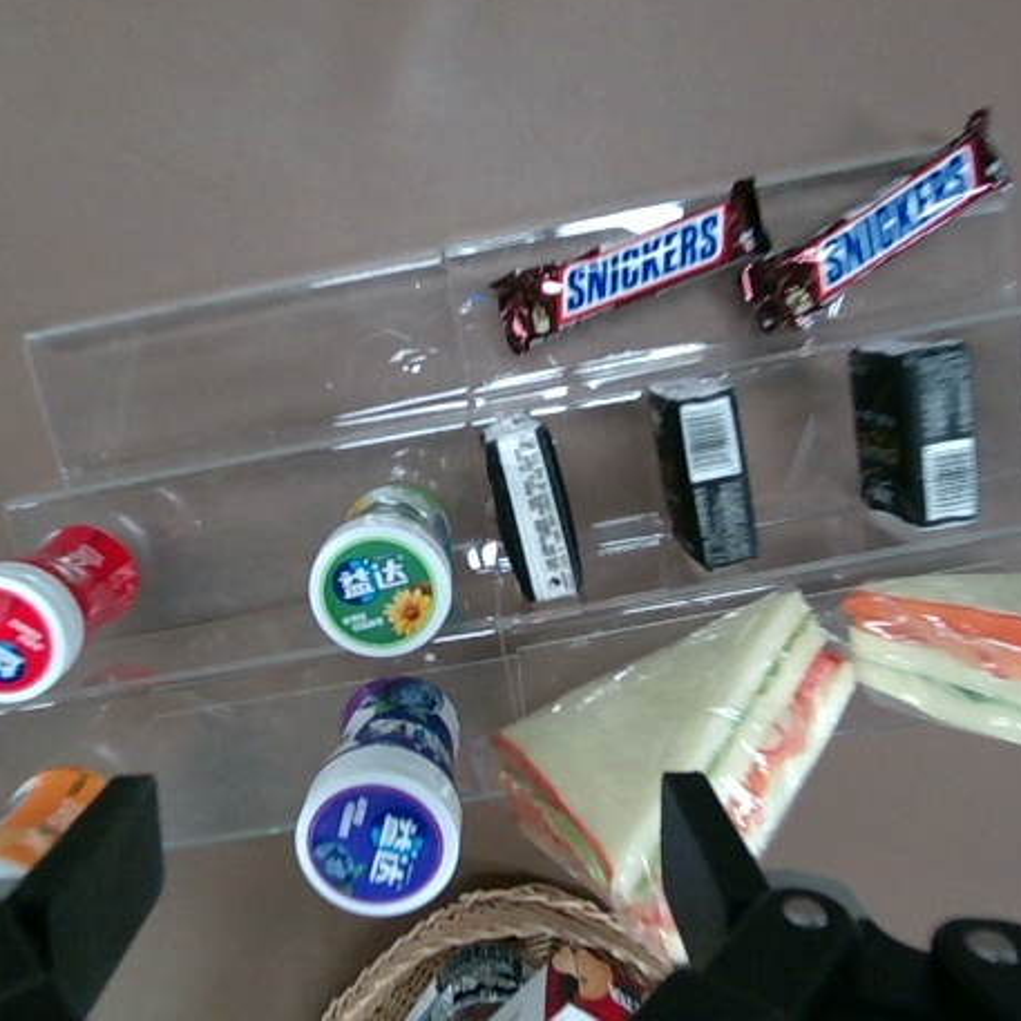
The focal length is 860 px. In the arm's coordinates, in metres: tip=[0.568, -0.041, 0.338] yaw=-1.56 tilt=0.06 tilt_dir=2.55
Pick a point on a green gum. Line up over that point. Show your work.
Green gum: pixel (378, 586)
Going straight down, the gripper lands at: (478, 473)
Error right in the image ≈ -0.034 m
Error up in the image ≈ -0.017 m
Image right, in the arm's axes = (cos(yaw), sin(yaw)) = (cos(-1.56), sin(-1.56)) = (0.011, -1.000)
Image up, in the arm's axes = (-sin(yaw), cos(yaw)) = (1.000, 0.011)
Move = error right × image right + error up × image up = -0.034 × (0.011, -1.000) + (-0.017) × (1.000, 0.011) = (-0.017, 0.034) m
Target = tip + move = (0.568, -0.041) + (-0.017, 0.034) = (0.551, -0.007) m
Distance to move = √((-0.017)² + 0.034²) = 0.038 m
Lined up already (within 0.02 m)? 0.038 ≥ 0.02, so no
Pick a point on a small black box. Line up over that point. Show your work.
Small black box: pixel (530, 510)
Going straight down, the gripper lands at: (478, 473)
Error right in the image ≈ 0.025 m
Error up in the image ≈ 0.007 m, after correcting for the viewing angle (in raw pixels, the point is below the landing spot)
Image right, in the arm's axes = (cos(yaw), sin(yaw)) = (cos(-1.56), sin(-1.56)) = (0.011, -1.000)
Image up, in the arm's axes = (-sin(yaw), cos(yaw)) = (1.000, 0.011)
Move = error right × image right + error up × image up = 0.025 × (0.011, -1.000) + 0.007 × (1.000, 0.011) = (0.007, -0.025) m
Target = tip + move = (0.568, -0.041) + (0.007, -0.025) = (0.575, -0.066) m
Distance to move = √(0.007² + (-0.025)²) = 0.026 m
Lined up already (within 0.02 m)? 0.026 ≥ 0.02, so no
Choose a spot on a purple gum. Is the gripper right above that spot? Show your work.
Purple gum: pixel (378, 827)
Going straight down, the gripper lands at: (478, 473)
Error right in the image ≈ -0.028 m
Error up in the image ≈ -0.082 m
Image right, in the arm's axes = (cos(yaw), sin(yaw)) = (cos(-1.56), sin(-1.56)) = (0.011, -1.000)
Image up, in the arm's axes = (-sin(yaw), cos(yaw)) = (1.000, 0.011)
Move = error right × image right + error up × image up = -0.028 × (0.011, -1.000) + (-0.082) × (1.000, 0.011) = (-0.082, 0.027) m
Target = tip + move = (0.568, -0.041) + (-0.082, 0.027) = (0.486, -0.014) m
Distance to move = √((-0.082)² + 0.027²) = 0.086 m
Lined up (within 0.02 m)? 0.086 ≥ 0.02, so no
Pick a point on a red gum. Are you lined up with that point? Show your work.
Red gum: pixel (27, 622)
Going straight down, the gripper lands at: (478, 473)
Error right in the image ≈ -0.172 m
Error up in the image ≈ -0.029 m
Image right, in the arm's axes = (cos(yaw), sin(yaw)) = (cos(-1.56), sin(-1.56)) = (0.011, -1.000)
Image up, in the arm's axes = (-sin(yaw), cos(yaw)) = (1.000, 0.011)
Move = error right × image right + error up × image up = -0.172 × (0.011, -1.000) + (-0.029) × (1.000, 0.011) = (-0.031, 0.172) m
Target = tip + move = (0.568, -0.041) + (-0.031, 0.172) = (0.537, 0.131) m
Distance to move = √((-0.031)² + 0.172²) = 0.175 m
Lined up (within 0.02 m)? 0.175 ≥ 0.02, so no
